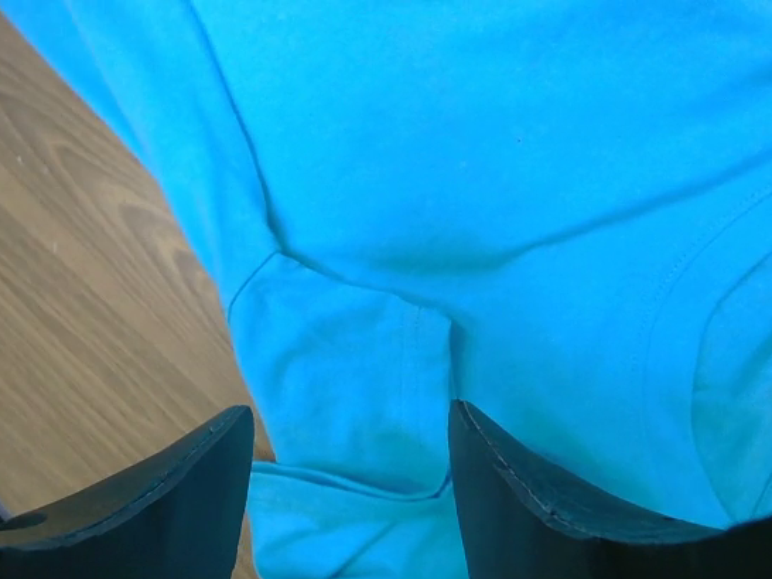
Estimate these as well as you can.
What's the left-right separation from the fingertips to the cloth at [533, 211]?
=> I'd say 6.6 cm right.
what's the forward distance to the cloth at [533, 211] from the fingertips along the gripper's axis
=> About 8.7 cm along the axis.
